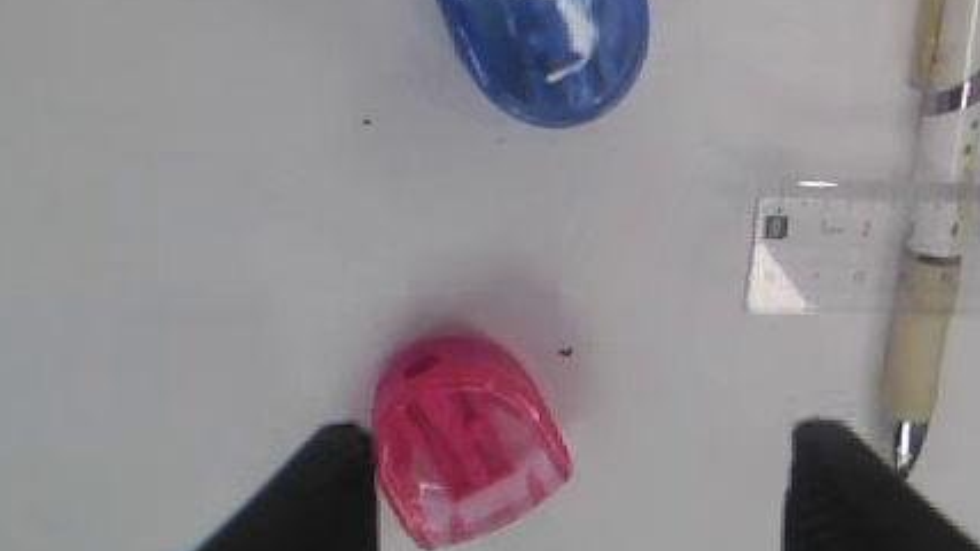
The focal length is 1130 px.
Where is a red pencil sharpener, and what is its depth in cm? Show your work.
Pixel: (471, 441)
Opposite edges: (413, 343), (504, 524)
Apparent size = √((504 − 413)² + (524 − 343)²) = 203 px
Physical size ≈ 4.1 cm
Depth = focal length × physical size ÷ apparent size = 1130 × 4.1 ÷ 203 = 22.8 cm
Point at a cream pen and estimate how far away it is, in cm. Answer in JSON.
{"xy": [942, 104], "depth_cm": 23.4}
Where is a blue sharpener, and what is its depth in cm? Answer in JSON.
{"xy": [545, 3], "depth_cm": 20.2}
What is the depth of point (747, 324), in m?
0.248
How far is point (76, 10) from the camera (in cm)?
20.6
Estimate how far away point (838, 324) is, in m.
0.252
